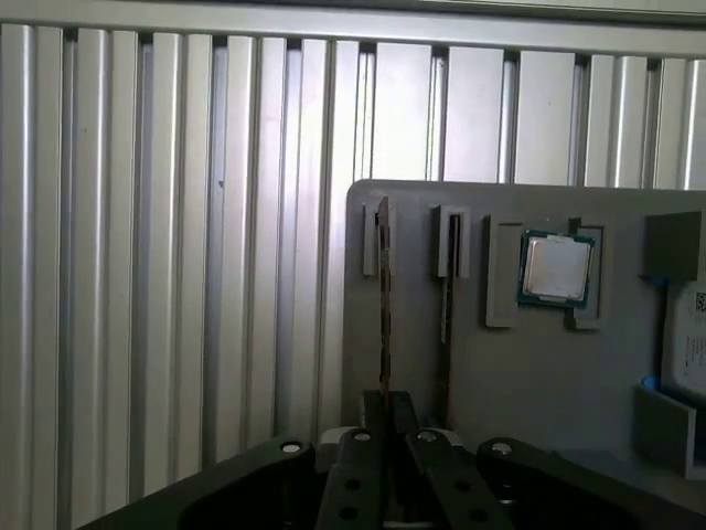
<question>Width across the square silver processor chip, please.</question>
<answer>3.2 centimeters</answer>
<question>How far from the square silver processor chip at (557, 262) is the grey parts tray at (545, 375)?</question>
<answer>6.3 centimeters</answer>
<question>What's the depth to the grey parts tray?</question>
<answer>23.5 centimeters</answer>
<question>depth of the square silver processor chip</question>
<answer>22.0 centimeters</answer>
